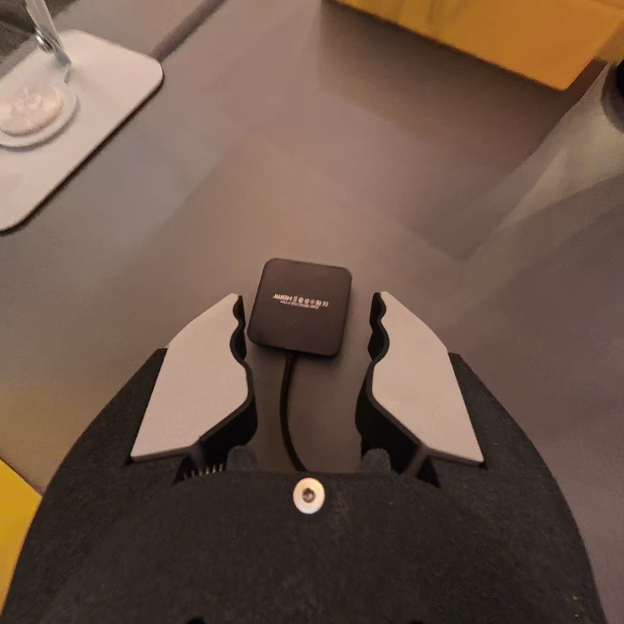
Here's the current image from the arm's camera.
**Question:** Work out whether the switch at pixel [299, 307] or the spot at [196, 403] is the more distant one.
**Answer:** The switch at pixel [299, 307]

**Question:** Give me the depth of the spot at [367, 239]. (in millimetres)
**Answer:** 195 millimetres

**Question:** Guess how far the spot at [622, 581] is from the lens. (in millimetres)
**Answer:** 128 millimetres

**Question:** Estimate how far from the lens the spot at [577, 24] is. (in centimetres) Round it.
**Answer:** 18 centimetres

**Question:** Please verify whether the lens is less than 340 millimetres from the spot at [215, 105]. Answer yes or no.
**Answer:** Yes

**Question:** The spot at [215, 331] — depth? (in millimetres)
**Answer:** 97 millimetres

